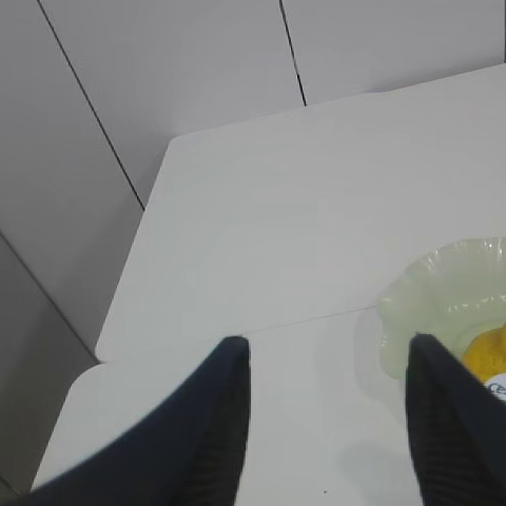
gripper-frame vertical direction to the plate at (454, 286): Down.
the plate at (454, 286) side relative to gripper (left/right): Right.
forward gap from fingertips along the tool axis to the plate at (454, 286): 0.365 metres.
